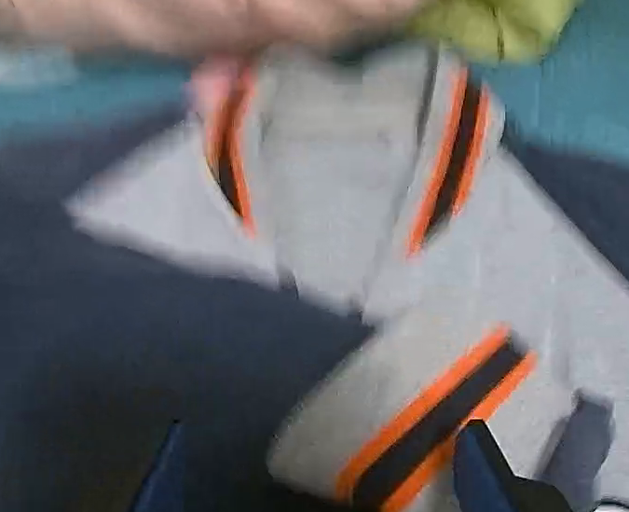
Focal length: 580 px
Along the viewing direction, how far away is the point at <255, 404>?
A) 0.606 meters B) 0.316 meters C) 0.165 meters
C
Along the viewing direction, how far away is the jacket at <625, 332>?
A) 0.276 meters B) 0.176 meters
B
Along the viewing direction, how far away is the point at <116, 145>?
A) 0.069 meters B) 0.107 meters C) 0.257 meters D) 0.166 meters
C
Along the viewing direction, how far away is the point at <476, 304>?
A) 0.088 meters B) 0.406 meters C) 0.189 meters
C
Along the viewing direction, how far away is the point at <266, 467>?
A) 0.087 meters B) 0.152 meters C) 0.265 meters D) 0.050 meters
B
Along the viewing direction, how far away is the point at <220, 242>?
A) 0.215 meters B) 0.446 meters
A
